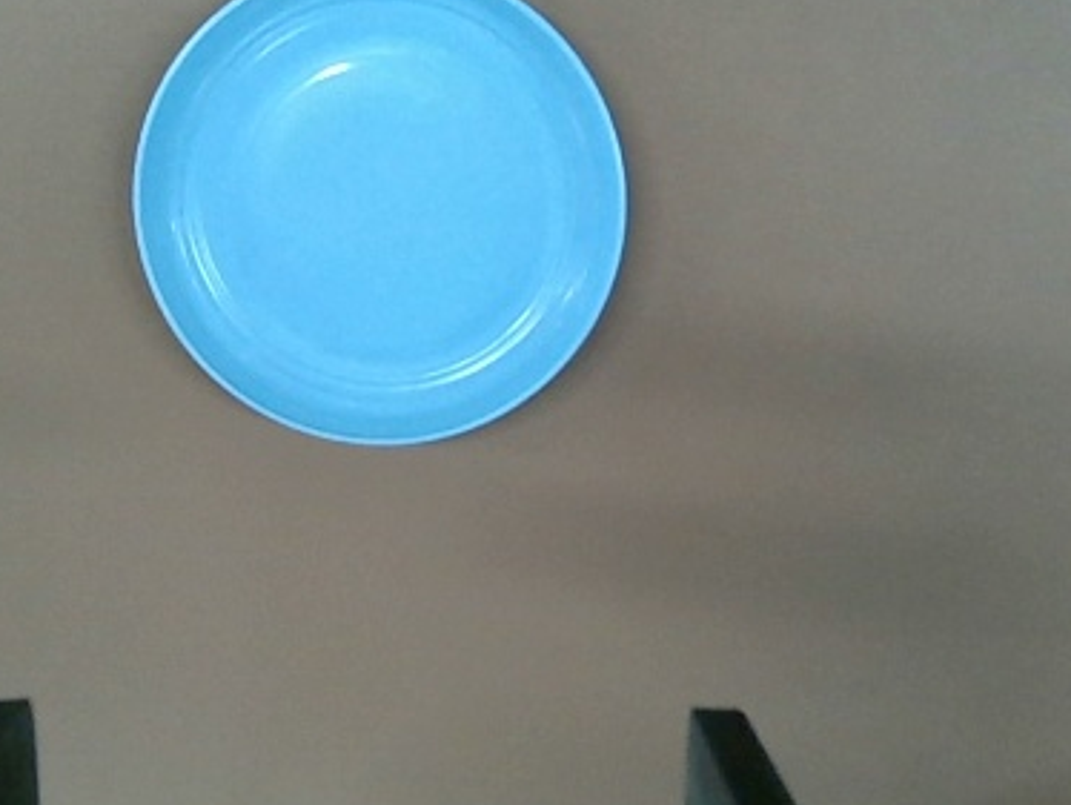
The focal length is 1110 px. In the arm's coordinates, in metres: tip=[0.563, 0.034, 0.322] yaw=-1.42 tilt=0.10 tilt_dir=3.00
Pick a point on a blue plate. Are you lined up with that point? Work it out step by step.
Blue plate: at (376, 199)
Going straight down, the gripper lands at: (433, 315)
Gap right in the picture ≈ -0.023 m
Gap up in the picture ≈ 0.050 m
Picture right, in the arm's axes = (cos(yaw), sin(yaw)) = (cos(-1.42), sin(-1.42)) = (0.150, -0.989)
Picture up, in the arm's axes = (-sin(yaw), cos(yaw)) = (0.989, 0.150)
Move = gap right * picture right + gap up * picture up = -0.023 * (0.150, -0.989) + 0.050 * (0.989, 0.150) = (0.046, 0.030) m
Goal = tip + move = (0.563, 0.034) + (0.046, 0.030) = (0.609, 0.064) m
Distance to move = sqrt(0.046^2 + 0.030^2) = 0.055 m
Lined up (within 0.02 m)? 0.055 >= 0.02, so no
